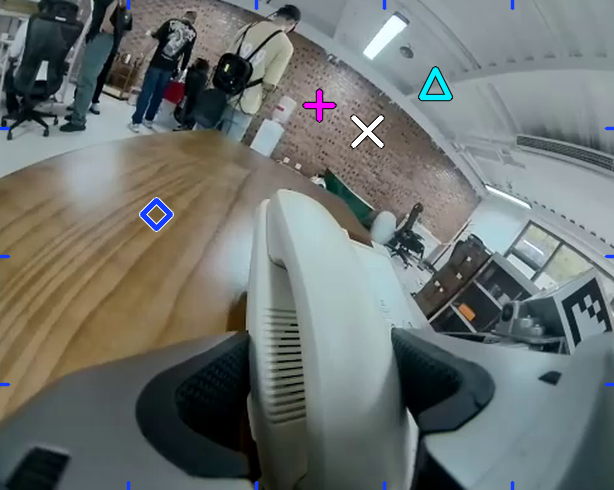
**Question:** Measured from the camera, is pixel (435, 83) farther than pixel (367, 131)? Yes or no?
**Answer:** No

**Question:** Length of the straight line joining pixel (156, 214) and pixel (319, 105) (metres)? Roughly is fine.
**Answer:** I'd say 3.5 m.

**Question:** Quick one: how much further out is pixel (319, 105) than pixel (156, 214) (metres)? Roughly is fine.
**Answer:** Close to 2.6 m.

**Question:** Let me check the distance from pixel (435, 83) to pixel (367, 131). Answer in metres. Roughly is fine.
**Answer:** Best guess: 1.4 m.

